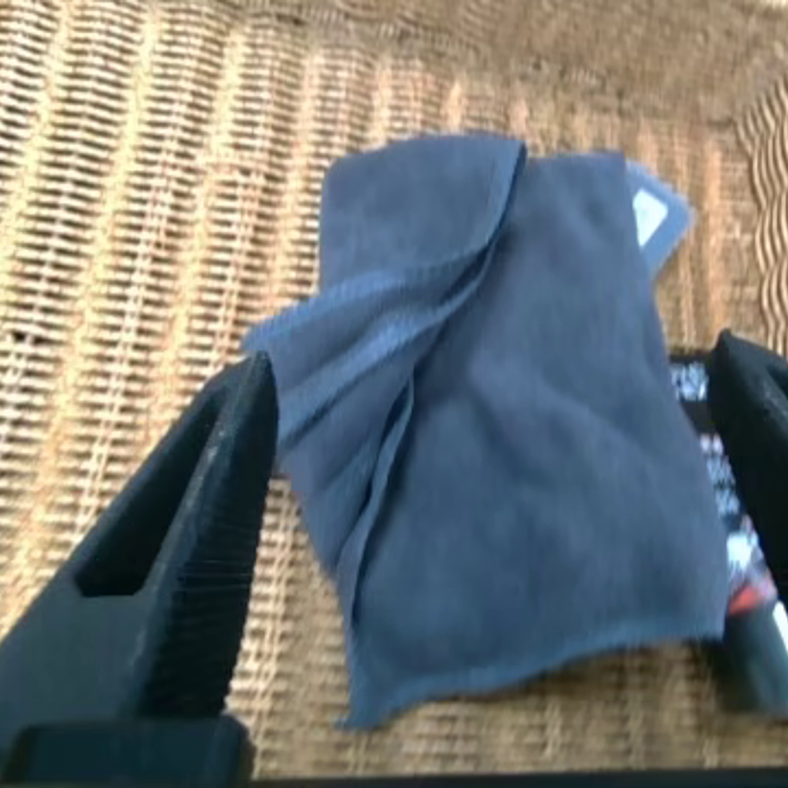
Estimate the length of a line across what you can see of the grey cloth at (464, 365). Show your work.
Real span: about 16.3 cm
Edges: (406, 143), (545, 668)
Apparent span = sqrt((545 - 406)^2 + (668 - 143)^2) = 543 px
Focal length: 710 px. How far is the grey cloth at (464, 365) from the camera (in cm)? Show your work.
Depth = focal length * real span / apparent span = 710 * 16.3 / 543 = 21.3 cm
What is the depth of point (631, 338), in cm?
22.6
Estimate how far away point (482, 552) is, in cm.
20.1
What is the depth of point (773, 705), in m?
0.195
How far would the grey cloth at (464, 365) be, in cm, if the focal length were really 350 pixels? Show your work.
Depth = focal length * real span / apparent span = 350 * 16.3 / 543 = 10.5 cm
